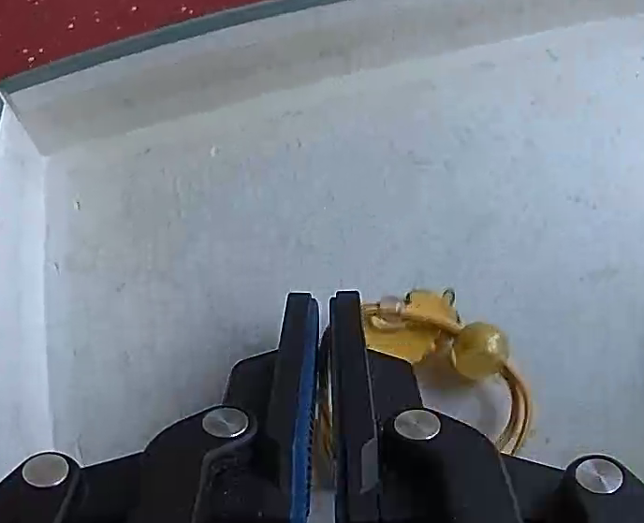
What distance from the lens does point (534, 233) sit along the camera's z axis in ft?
0.51

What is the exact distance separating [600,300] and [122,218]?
0.14m

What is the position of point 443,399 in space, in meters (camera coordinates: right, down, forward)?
(0.029, 0.034, 0.135)

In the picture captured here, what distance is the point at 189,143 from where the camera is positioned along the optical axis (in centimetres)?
18.1

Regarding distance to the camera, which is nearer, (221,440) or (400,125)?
(221,440)

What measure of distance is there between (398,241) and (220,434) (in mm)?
93

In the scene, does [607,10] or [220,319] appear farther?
[607,10]

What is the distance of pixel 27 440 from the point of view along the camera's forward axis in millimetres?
127

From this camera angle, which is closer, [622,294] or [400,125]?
[622,294]

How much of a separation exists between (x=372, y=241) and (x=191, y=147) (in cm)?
6.7

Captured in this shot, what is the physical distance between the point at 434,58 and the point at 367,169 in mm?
52

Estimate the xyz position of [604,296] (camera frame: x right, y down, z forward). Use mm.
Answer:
(77, 12, 146)

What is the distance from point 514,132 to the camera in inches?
6.78

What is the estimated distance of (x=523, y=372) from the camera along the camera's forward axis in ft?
0.46

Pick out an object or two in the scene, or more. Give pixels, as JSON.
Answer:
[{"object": "yellow cord bracelet", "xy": [453, 345]}]

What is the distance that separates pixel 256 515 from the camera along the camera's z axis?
6.9 centimetres

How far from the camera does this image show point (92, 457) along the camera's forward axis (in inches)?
5.47

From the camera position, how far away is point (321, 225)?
0.16 m
